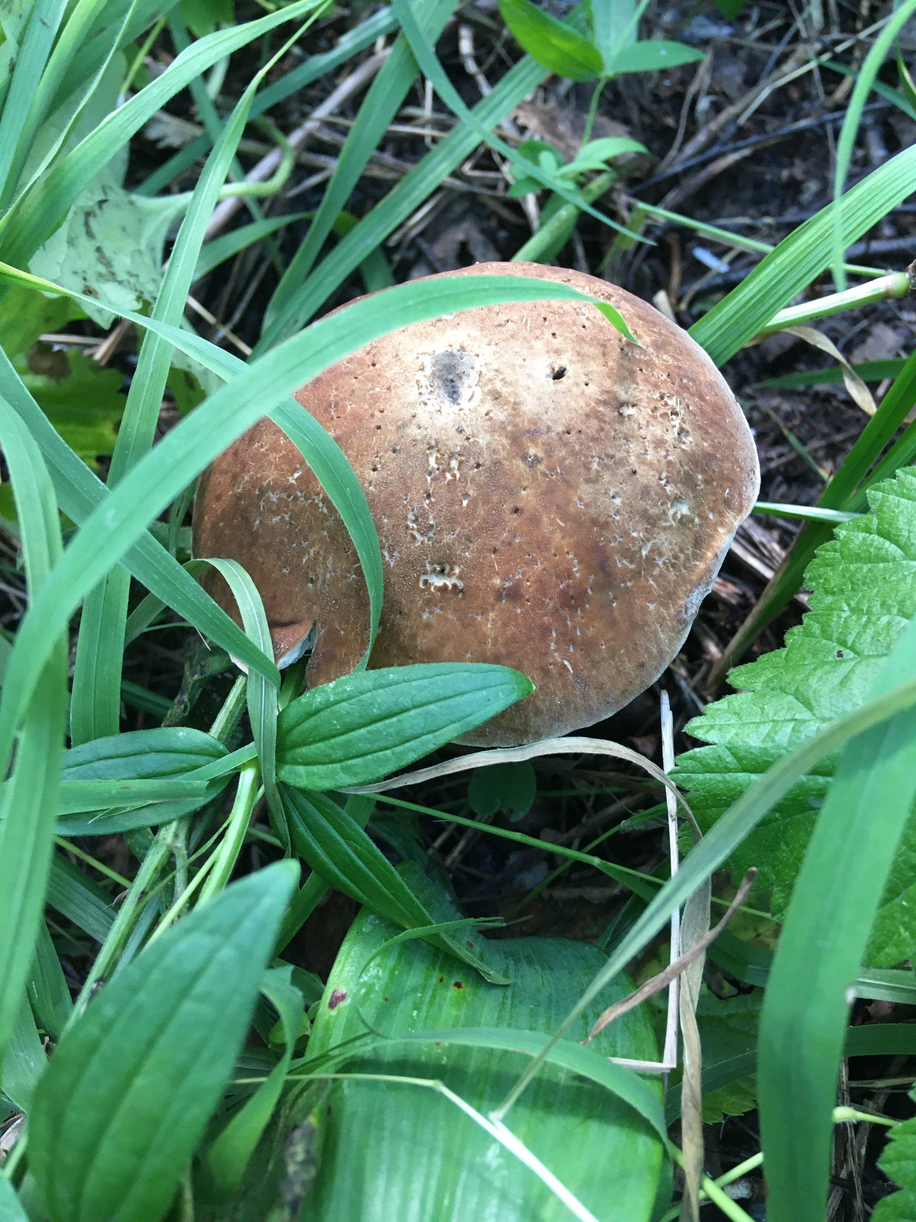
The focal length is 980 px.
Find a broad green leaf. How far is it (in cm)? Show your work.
Pixel: (387, 719)
Opposite edges: (277, 755), (524, 677)
Size in the image = sqrt((524 - 277)**2 + (755 - 677)**2) = 259 px
Actual size ~ 4.9 cm
Distance from the camera = focal length * actual size / size in the image = 980 * 4.9 / 259 = 18.5 cm
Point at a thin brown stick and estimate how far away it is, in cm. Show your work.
Pixel: (673, 965)
Opposite edges: (583, 1042), (756, 876)
Size in the image = sqrt((756 - 583)**2 + (1042 - 876)**2) = 240 px
Actual size ~ 4.4 cm
Distance from the camera = focal length * actual size / size in the image = 980 * 4.4 / 240 = 18.0 cm
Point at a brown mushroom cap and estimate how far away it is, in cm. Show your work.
Pixel: (502, 502)
Opposite edges: (194, 551), (756, 458)
Size in the image = sqrt((756 - 194)**2 + (551 - 458)**2) = 570 px
Actual size ~ 12.3 cm
Distance from the camera = focal length * actual size / size in the image = 980 * 12.3 / 570 = 21.1 cm
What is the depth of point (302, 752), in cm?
19.7
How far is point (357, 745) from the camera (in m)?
0.189
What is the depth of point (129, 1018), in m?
0.148
